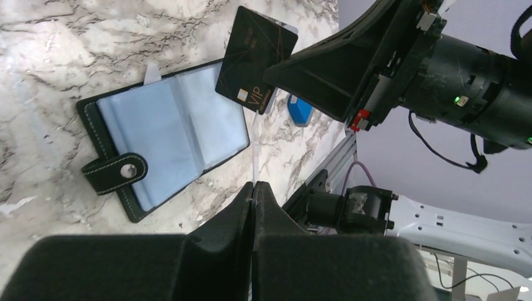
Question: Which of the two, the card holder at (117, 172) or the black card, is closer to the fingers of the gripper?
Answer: The nearer one: the card holder.

